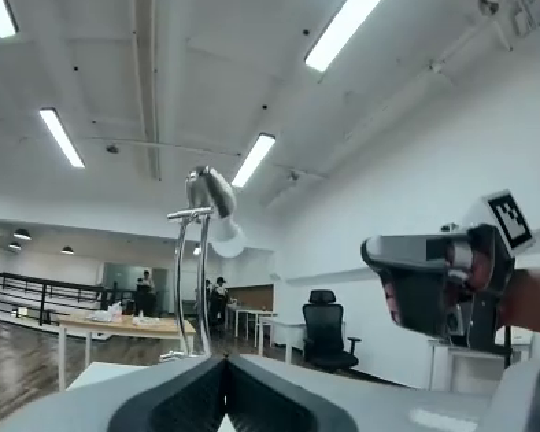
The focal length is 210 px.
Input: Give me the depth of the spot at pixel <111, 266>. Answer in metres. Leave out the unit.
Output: 4.366
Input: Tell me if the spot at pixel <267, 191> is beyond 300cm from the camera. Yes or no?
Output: Yes
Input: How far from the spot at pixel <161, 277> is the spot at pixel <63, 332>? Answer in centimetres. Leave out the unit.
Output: 445.8
